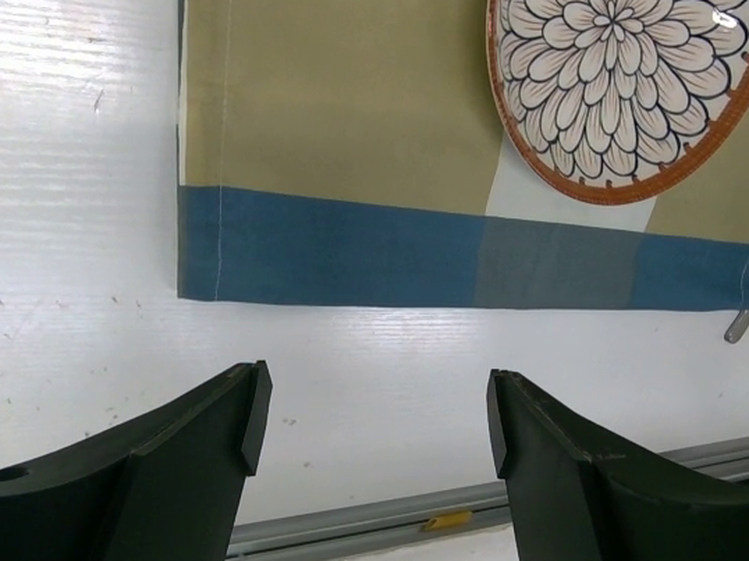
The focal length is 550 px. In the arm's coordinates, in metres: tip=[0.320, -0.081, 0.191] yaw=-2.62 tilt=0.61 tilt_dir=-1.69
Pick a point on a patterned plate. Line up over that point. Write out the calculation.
Patterned plate: pixel (624, 80)
Where the gripper would land: (264, 231)
Error right in the image: about 0.226 m
Error up in the image: about 0.078 m
Image right, in the arm's axes = (cos(yaw), sin(yaw)) = (cos(-2.62), sin(-2.62)) = (-0.867, -0.498)
Image up, in the arm's axes = (-sin(yaw), cos(yaw)) = (0.498, -0.867)
Move = error right * image right + error up * image up = 0.226 * (-0.867, -0.498) + 0.078 * (0.498, -0.867) = (-0.157, -0.180) m
Goal = tip + move = (0.320, -0.081) + (-0.157, -0.180) = (0.163, -0.261) m
Length of the move = sqrt((-0.157)^2 + (-0.180)^2) = 0.239 m
Lined up already (within 0.02 m)? 0.239 >= 0.02, so no
